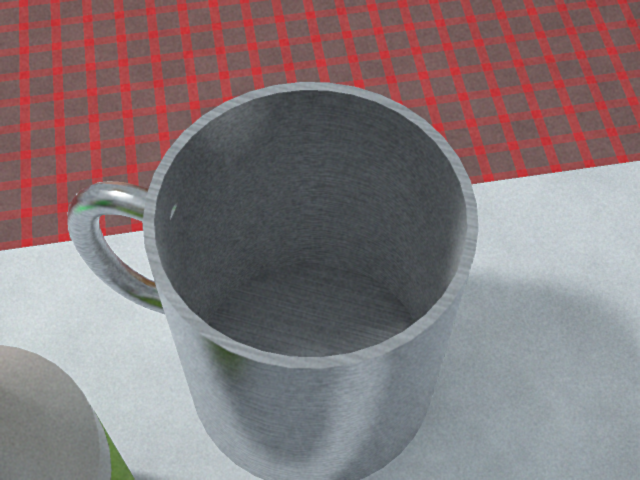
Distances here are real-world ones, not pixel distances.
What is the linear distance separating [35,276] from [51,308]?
0.016 m

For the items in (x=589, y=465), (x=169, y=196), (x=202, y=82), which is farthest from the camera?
(x=202, y=82)

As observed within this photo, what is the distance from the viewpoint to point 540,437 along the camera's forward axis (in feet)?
1.106

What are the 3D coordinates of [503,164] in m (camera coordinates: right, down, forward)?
(0.282, -0.116, 1.442)

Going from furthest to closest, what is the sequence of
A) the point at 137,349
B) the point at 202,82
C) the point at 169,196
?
the point at 202,82 > the point at 137,349 > the point at 169,196

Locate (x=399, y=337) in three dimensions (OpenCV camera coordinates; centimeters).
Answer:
(2.0, 2.5, 23.6)

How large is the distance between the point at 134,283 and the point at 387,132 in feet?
0.353

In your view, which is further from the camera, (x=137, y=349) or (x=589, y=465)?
(x=137, y=349)

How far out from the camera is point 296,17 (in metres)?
1.592

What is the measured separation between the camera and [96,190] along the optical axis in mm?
278

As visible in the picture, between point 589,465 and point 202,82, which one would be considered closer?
point 589,465

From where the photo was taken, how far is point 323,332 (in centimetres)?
35.3

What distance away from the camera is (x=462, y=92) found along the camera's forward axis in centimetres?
151.2

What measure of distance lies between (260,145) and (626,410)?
16.6cm

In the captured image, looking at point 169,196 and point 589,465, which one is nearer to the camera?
point 169,196

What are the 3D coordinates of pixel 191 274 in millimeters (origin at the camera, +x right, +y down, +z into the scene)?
(-43, 12, 314)

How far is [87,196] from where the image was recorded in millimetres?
280

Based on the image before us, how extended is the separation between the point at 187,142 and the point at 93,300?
0.120 m

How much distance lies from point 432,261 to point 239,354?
0.097 meters

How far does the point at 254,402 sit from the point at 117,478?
1.64 inches

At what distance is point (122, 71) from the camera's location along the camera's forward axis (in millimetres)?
1532

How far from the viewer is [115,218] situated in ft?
4.563

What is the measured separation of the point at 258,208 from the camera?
0.325m
